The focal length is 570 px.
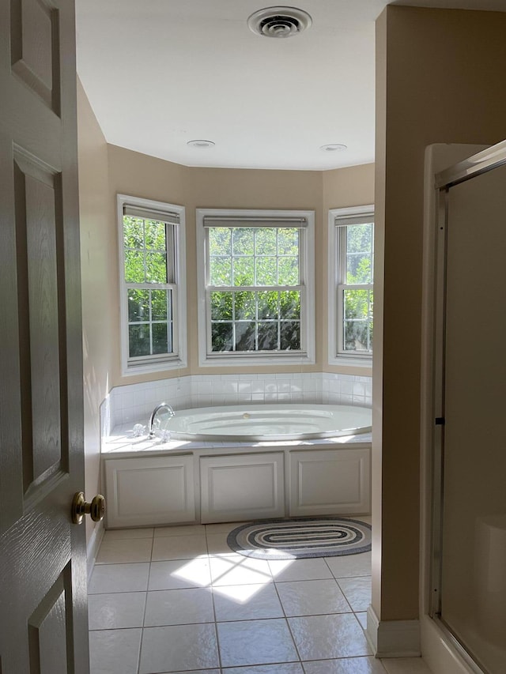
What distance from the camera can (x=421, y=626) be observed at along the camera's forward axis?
2402mm

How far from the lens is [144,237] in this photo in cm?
463

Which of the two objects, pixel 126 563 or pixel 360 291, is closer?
pixel 126 563

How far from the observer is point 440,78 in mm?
2338

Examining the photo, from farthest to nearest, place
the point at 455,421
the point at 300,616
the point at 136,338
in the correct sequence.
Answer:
1. the point at 136,338
2. the point at 300,616
3. the point at 455,421

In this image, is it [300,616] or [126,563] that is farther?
[126,563]

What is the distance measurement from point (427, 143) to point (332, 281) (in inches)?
109

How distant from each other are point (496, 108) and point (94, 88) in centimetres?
207

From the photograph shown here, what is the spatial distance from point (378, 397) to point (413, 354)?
237mm

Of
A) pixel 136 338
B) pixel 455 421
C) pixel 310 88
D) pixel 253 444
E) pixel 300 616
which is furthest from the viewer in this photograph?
pixel 136 338

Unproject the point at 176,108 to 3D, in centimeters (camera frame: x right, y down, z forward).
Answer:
(-46, -139, 349)

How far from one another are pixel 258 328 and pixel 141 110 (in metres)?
2.26

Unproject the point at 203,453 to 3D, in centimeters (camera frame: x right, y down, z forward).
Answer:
(-33, 76, 378)

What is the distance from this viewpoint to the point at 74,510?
1384 millimetres

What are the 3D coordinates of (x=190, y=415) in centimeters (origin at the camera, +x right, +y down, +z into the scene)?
(-51, 64, 468)

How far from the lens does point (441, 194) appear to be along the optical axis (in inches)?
90.0

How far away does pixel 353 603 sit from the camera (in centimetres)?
281

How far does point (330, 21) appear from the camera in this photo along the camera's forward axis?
240cm

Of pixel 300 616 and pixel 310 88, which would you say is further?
pixel 310 88

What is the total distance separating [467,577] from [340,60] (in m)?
2.38

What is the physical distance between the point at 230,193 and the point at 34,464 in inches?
163

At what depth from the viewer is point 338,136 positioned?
408 cm

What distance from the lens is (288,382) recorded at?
515cm
